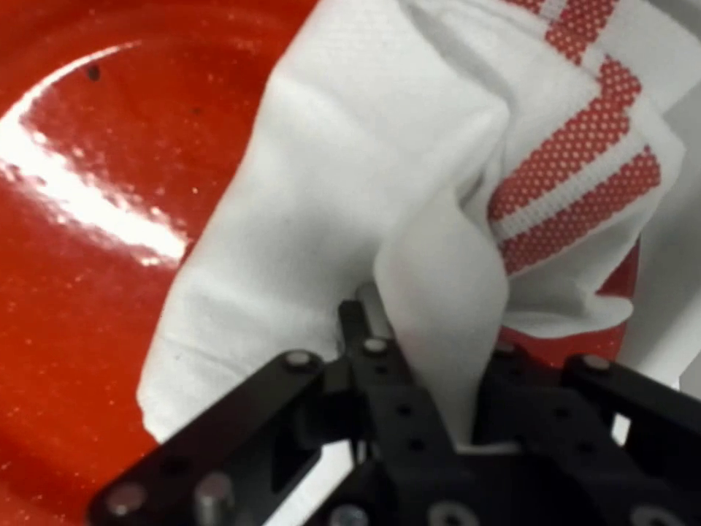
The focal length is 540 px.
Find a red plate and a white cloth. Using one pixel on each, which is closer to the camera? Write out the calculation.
Red plate: at (47, 119), depth ≈ 16.5 cm
White cloth: at (459, 170), depth ≈ 13.9 cm
Compare the depths: 13.9 < 16.5
Closer to the camera: white cloth
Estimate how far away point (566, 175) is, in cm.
13.8
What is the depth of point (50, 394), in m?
0.203
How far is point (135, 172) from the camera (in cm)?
17.3
